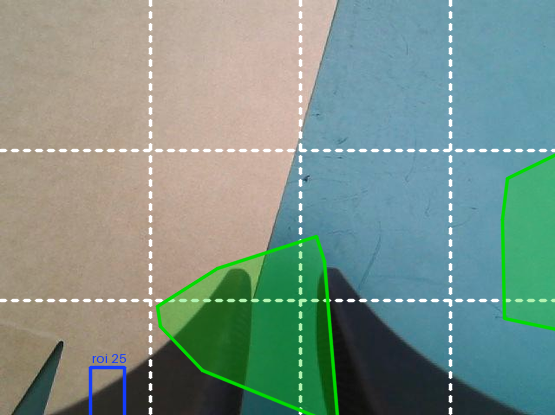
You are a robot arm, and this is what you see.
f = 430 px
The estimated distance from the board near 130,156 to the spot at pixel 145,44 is 7.4 centimetres.
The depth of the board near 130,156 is 26.9 centimetres.
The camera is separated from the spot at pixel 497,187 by 26.8 centimetres.
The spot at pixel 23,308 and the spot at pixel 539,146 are 33.0 centimetres apart.
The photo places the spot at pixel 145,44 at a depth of 27.9 centimetres.
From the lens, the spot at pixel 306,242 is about 26.4 centimetres away.
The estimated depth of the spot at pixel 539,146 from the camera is 27.1 centimetres.
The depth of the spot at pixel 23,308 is 25.7 centimetres.
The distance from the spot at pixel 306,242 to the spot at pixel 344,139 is 7.0 centimetres.
